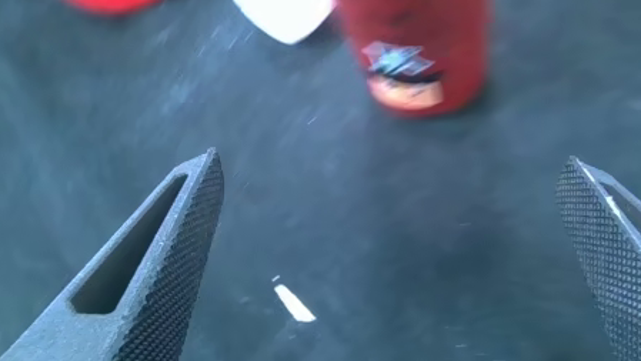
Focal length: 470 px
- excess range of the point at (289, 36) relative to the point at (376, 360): 3.6cm
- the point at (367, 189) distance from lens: 21.4cm
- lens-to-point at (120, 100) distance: 27.3cm
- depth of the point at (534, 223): 18.6cm
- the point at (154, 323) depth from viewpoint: 8.8cm
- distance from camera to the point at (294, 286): 21.3cm
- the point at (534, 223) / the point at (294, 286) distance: 10.9cm
